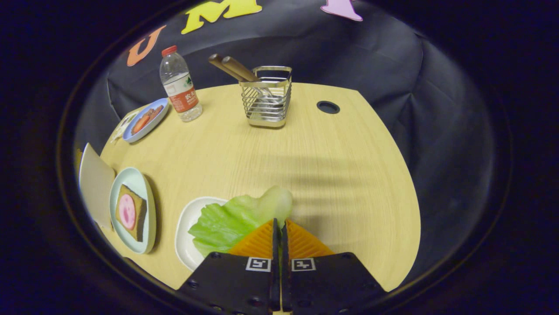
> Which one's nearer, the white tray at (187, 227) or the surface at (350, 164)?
the white tray at (187, 227)
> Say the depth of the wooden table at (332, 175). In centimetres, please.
approximately 19.8 centimetres
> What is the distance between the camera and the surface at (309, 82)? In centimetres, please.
approximately 49.8 centimetres
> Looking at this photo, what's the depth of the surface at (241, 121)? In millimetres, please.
approximately 269 millimetres
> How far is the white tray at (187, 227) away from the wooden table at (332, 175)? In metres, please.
approximately 0.225 metres
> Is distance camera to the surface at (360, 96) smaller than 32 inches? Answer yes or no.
yes
